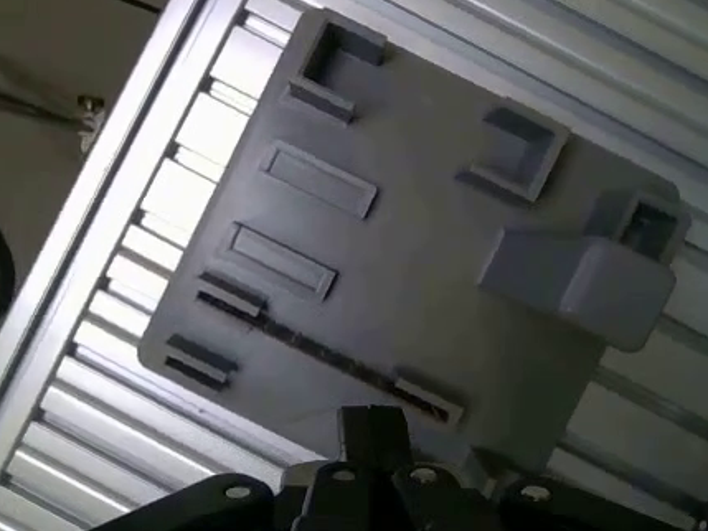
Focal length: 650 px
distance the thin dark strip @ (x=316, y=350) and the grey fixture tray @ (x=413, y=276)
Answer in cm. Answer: Straight line: 6.2 centimetres.
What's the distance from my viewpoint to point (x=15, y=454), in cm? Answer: It's roughly 34.0 centimetres from the lens.
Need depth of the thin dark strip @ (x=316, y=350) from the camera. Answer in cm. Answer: The camera is 33.2 centimetres from the thin dark strip @ (x=316, y=350).
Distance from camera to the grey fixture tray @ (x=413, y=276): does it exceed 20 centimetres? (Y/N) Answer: Y
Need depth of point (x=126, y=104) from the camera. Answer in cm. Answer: Maybe 33.0 centimetres.
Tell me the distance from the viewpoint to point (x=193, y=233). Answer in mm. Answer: It's roughly 329 millimetres from the lens.
